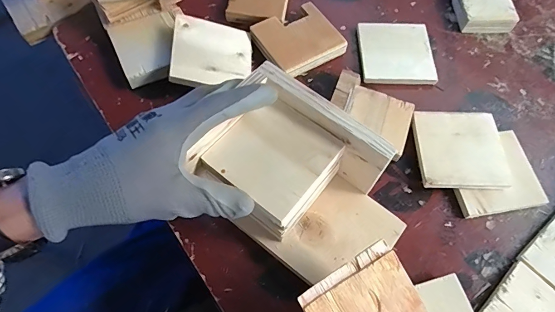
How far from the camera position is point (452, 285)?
319 mm

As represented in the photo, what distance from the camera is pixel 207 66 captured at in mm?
411

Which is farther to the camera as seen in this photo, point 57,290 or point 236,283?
point 57,290

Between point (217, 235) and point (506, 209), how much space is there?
0.965 ft

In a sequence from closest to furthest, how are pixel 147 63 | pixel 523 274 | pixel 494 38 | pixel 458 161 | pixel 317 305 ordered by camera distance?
pixel 317 305 → pixel 523 274 → pixel 458 161 → pixel 147 63 → pixel 494 38

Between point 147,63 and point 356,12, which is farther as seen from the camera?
point 356,12

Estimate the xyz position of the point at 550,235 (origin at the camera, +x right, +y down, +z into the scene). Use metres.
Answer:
(0.272, 0.079, 0.348)

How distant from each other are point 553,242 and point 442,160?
0.131 metres

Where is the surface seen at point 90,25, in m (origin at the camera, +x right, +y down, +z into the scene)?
(-0.234, -0.162, 0.465)

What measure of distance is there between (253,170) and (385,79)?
0.736 feet

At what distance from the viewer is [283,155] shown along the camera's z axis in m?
0.309

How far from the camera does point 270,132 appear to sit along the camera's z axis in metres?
0.319

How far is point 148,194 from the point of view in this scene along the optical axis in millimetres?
265

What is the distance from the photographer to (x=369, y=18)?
48.6cm

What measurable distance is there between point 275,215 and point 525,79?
377 mm

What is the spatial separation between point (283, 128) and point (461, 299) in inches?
8.73

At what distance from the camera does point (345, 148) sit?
1.044 ft

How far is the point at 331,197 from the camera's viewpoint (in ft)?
1.169

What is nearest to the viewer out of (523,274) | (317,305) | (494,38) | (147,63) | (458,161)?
(317,305)

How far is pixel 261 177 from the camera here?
0.299 metres

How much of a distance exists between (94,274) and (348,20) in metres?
0.468

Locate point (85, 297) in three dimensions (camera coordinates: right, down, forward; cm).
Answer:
(-23.3, 17.2, 44.0)

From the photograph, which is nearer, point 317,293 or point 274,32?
point 317,293
